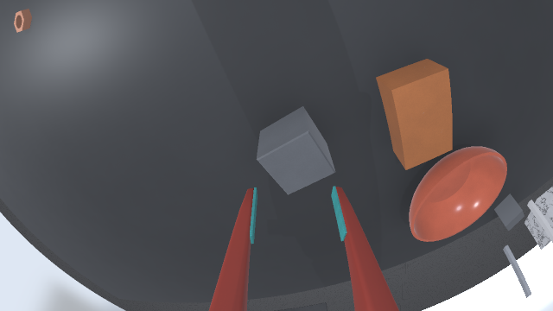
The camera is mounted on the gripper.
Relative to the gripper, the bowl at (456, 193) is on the right.
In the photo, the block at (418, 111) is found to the right of the gripper.
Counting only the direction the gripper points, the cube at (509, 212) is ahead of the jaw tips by 2 centimetres.
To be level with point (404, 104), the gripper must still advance 2 centimetres.
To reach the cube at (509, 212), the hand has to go right.
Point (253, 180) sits 6 centimetres from the gripper's fingertips.
